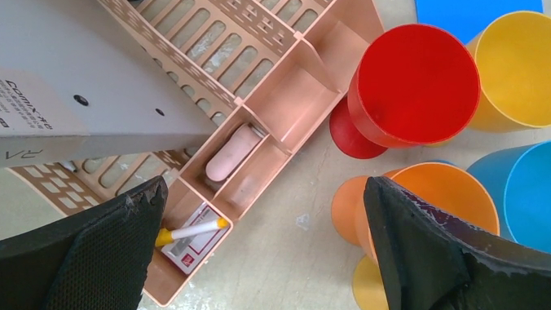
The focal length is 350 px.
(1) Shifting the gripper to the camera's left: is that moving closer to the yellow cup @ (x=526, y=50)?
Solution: no
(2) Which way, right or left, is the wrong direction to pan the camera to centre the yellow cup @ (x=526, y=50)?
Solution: left
